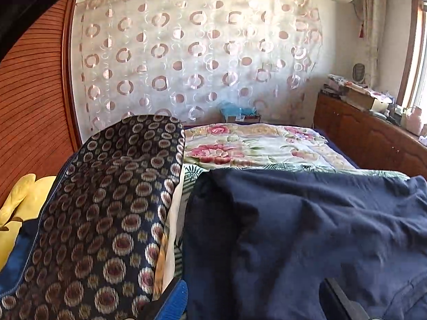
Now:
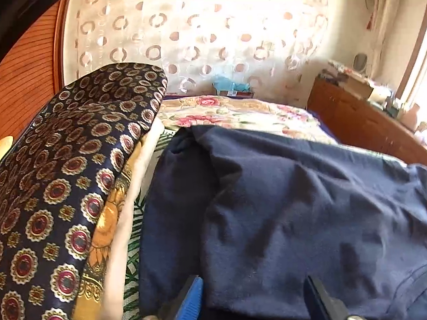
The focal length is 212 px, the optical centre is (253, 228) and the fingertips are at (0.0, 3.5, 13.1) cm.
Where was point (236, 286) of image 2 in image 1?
[260, 303]
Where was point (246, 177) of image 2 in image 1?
[263, 217]
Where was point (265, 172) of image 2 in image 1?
[277, 210]
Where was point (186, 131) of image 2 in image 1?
[207, 176]
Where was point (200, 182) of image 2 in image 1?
[224, 224]
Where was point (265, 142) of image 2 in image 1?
[275, 182]
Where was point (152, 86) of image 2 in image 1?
[173, 139]
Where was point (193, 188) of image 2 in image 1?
[219, 229]
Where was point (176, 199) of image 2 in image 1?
[207, 238]
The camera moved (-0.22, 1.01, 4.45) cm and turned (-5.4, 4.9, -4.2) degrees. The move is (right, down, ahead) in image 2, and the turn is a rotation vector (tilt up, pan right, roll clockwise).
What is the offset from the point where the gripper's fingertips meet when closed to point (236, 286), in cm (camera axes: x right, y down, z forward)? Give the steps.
Match in image 1: (260, 303)
Lens distortion: small
Corrected for the turn = (260, 303) rotated by (5.4, -4.9, 4.2) degrees = (237, 281)
Disparity in y = 281 - 286 = -5 px, too small to triangulate
Depth ≈ 11.7 cm
Right of the camera = (x - centre x) · depth / focal length = (236 - 253) · 11.7 / 212 = -0.9 cm
Down from the camera = (y - centre y) · depth / focal length = (286 - 228) · 11.7 / 212 = 3.2 cm
From the fingertips = (right, down, depth) - fingertips = (-0.9, 3.2, 11.7) - (0.0, 3.5, 13.1) = (-0.9, -0.3, -1.4) cm
Would closing now pinch that exact spot? yes
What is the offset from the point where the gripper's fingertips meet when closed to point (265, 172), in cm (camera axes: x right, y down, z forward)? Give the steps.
Match in image 1: (277, 210)
Lens distortion: too large to triangulate
Depth ≈ 17.2 cm
Right of the camera ≈ 1.0 cm
Down from the camera ≈ -4.7 cm
From the fingertips = (right, down, depth) - fingertips = (1.0, -4.7, 17.2) - (0.0, 3.5, 13.1) = (1.0, -8.2, 4.1) cm
Would closing now pinch that exact spot? no
